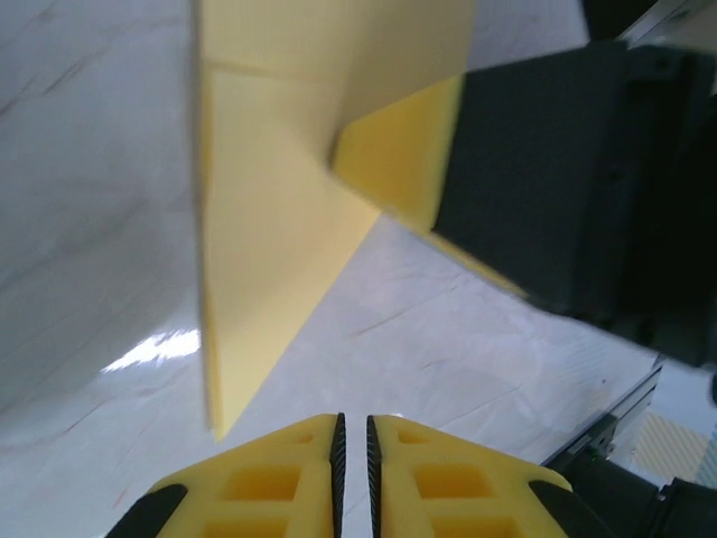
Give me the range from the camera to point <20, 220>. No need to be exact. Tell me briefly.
The distance between the lens and point <20, 220> is 8 cm.
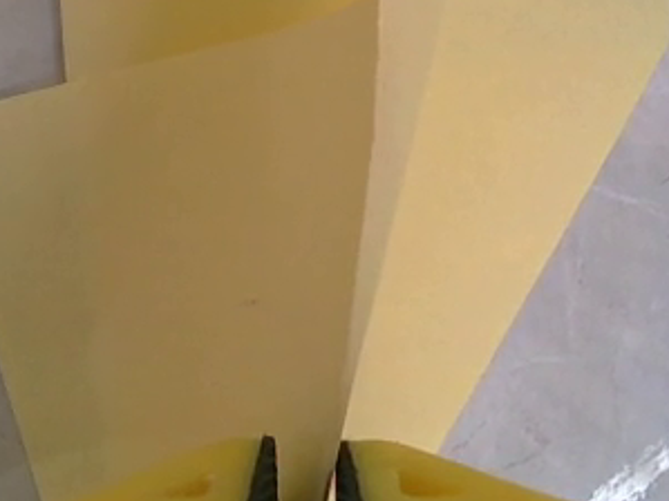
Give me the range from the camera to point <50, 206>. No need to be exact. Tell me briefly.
The distance between the lens and point <50, 206> is 10 cm.
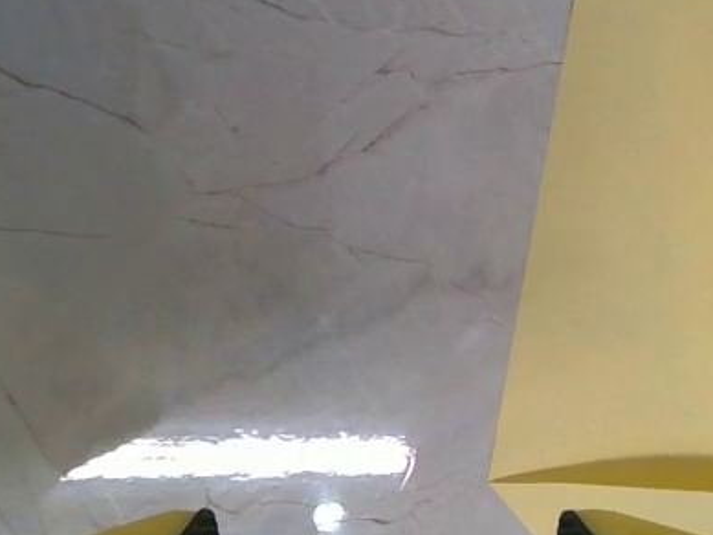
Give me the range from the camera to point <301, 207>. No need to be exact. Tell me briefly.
The distance between the lens and point <301, 207> is 11 cm.
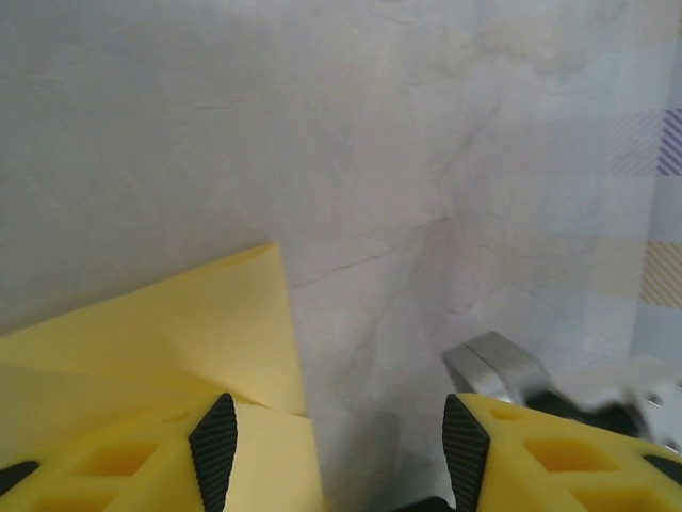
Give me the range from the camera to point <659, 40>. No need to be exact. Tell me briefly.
The distance between the lens and point <659, 40> is 43 cm.
